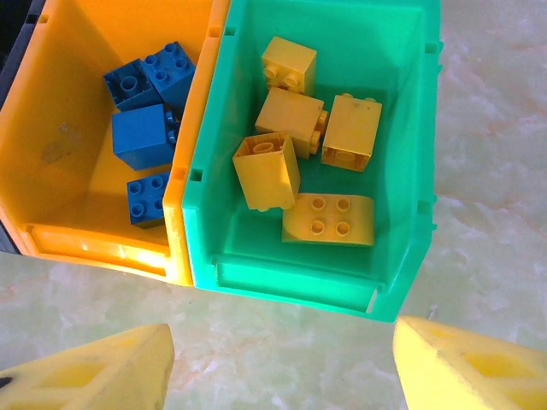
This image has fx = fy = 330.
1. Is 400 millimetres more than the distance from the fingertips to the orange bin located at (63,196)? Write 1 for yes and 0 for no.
1
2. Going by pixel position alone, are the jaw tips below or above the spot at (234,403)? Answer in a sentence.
In the photo, the jaw tips are above the spot at (234,403).
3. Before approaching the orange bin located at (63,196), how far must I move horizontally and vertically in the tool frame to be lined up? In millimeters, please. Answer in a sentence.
The sideways and vertical offset from the gripper's axis to the orange bin located at (63,196) is 153 millimetres left and 21 millimetres down.
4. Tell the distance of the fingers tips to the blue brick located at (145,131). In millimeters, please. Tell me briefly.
About 187 millimetres from the blue brick located at (145,131).
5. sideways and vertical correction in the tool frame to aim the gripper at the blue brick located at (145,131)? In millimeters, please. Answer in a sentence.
In the tool frame, pointing the fingers straight at the blue brick located at (145,131) calls for a shift of 92 millimetres left and 22 millimetres up.
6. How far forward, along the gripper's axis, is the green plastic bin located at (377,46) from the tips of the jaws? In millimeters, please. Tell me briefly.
About 165 millimetres, forward only.
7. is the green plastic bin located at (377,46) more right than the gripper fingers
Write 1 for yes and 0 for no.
1
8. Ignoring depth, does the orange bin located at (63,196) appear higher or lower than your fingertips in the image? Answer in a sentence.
In the image, the orange bin located at (63,196) appears higher than the fingertips.
